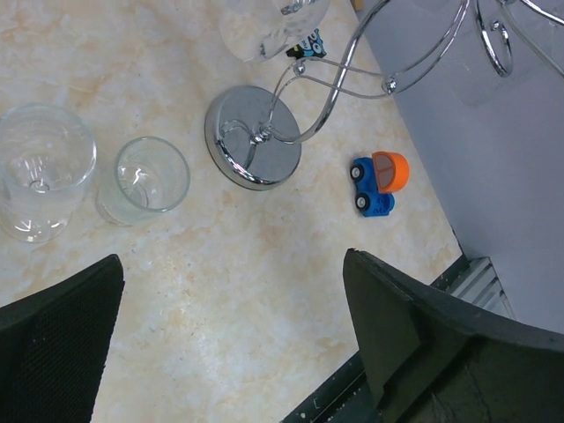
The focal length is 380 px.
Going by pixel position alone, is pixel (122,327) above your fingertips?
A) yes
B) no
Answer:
B
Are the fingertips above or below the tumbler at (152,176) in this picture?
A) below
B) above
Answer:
A
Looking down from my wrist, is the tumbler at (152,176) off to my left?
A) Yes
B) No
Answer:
A
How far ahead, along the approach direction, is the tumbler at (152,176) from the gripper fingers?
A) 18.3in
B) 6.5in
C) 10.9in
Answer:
B
